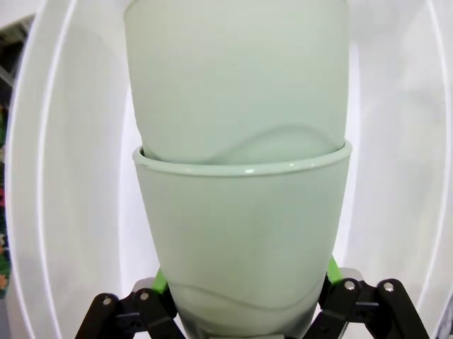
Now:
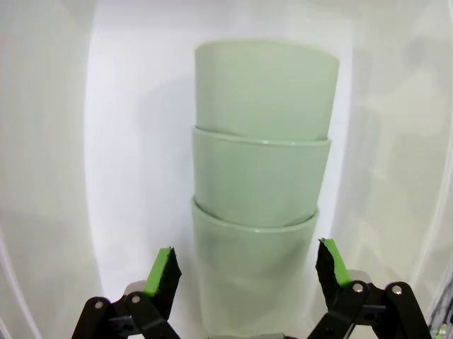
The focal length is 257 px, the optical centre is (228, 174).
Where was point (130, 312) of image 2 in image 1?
on the gripper
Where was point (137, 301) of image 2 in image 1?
on the gripper
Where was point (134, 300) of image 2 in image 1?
on the gripper
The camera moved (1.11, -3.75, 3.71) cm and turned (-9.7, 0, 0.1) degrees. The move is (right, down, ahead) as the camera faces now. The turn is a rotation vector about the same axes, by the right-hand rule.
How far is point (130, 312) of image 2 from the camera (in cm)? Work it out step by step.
In image 1: it moves with the camera, so can't triangulate
Estimated depth ~ 8.4 cm
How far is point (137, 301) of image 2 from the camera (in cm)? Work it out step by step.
In image 1: it moves with the camera, so can't triangulate
Estimated depth ~ 8.9 cm
